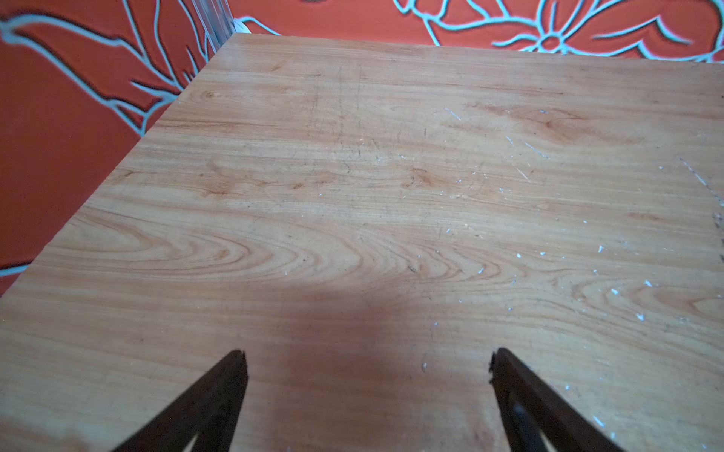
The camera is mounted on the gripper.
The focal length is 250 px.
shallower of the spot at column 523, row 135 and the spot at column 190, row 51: The spot at column 523, row 135.
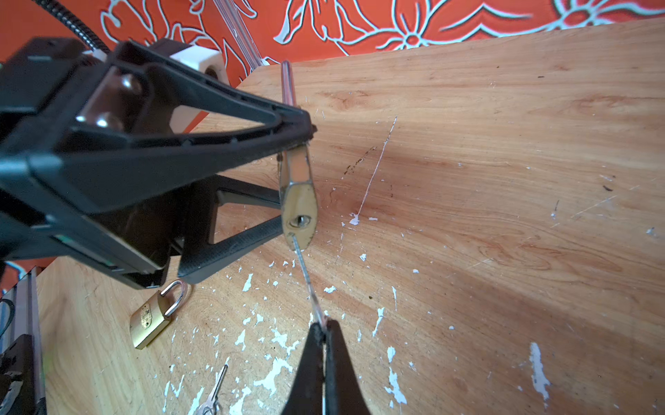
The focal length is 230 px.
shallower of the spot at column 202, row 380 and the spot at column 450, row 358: The spot at column 450, row 358.
